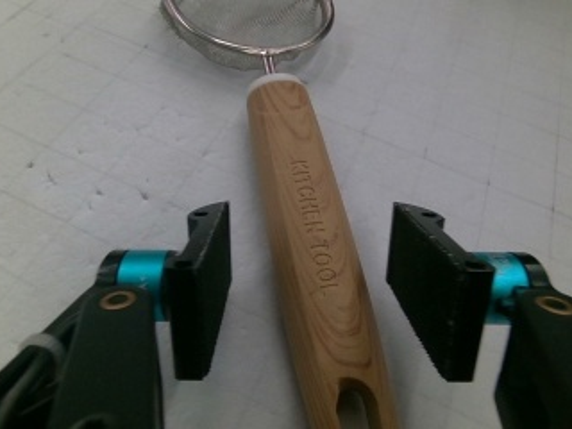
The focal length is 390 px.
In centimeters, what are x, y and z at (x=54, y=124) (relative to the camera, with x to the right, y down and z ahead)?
(-8.1, -3.2, 13.2)

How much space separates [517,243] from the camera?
0.430 ft

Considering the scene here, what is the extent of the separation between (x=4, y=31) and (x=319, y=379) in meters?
0.177

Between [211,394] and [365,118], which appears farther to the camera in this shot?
[365,118]

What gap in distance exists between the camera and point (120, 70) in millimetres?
149

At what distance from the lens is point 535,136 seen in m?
0.159

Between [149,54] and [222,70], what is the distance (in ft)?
0.101

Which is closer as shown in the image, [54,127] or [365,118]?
[54,127]

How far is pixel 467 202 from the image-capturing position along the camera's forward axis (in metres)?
0.137

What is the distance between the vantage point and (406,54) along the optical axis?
0.176 m

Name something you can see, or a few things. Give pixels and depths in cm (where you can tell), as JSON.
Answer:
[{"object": "handle", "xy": [315, 242], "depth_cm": 10.0}, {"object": "mesh bowl", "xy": [247, 27]}]

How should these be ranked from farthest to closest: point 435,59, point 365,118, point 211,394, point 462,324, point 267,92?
point 435,59
point 365,118
point 267,92
point 211,394
point 462,324

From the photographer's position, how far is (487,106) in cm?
16.5

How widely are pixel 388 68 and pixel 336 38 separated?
1.10 inches

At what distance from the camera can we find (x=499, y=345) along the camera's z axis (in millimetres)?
97

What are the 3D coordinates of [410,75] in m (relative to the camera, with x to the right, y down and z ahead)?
(0.053, -0.060, 0.169)

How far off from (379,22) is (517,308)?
0.529 ft

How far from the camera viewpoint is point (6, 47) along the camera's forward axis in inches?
5.82
